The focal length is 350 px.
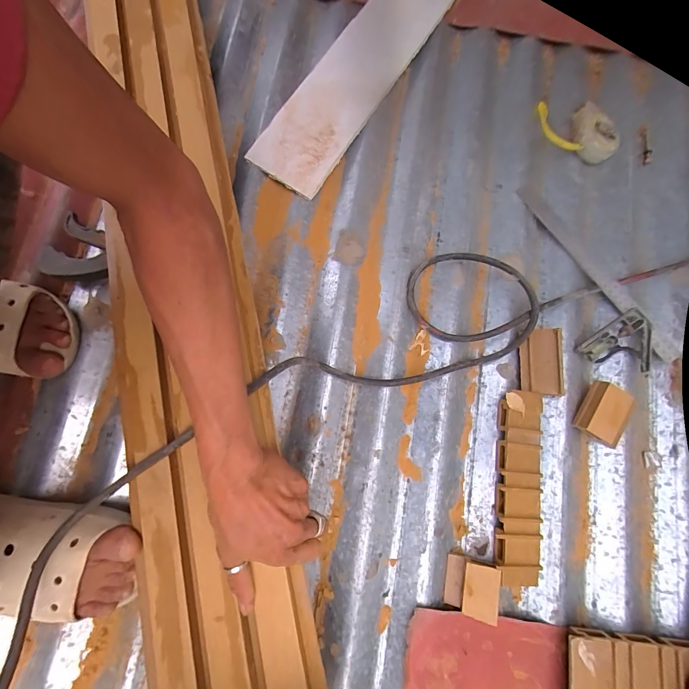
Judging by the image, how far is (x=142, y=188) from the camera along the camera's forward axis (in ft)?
0.708

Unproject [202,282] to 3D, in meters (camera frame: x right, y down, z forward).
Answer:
(-0.104, -0.045, 0.253)

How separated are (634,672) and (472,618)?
0.168m

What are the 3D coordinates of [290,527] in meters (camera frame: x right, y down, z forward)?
(-0.048, 0.164, 0.310)

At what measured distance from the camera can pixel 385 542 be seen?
41.3 centimetres

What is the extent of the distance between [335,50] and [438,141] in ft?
0.640

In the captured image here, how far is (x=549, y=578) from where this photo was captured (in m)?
0.401

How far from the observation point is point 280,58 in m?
0.543

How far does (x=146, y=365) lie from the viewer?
0.377 metres

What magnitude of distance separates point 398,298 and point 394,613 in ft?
1.229

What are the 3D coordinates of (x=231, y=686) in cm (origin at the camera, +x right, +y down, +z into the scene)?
(-10.2, 30.8, 31.2)

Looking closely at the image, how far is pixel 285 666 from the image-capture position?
311mm

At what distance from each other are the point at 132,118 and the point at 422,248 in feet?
1.171

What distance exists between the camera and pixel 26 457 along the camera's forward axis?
0.411m

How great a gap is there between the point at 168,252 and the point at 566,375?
46.5 cm

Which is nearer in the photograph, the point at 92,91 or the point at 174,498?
the point at 92,91

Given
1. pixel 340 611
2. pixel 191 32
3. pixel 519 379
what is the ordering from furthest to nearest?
pixel 191 32 → pixel 519 379 → pixel 340 611

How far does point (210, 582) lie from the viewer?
0.330 meters

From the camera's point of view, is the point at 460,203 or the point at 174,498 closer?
the point at 174,498

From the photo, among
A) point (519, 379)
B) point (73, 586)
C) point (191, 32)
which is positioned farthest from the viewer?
point (191, 32)

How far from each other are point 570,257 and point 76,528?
0.671m

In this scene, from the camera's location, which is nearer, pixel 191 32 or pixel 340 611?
pixel 340 611

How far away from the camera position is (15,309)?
405 mm
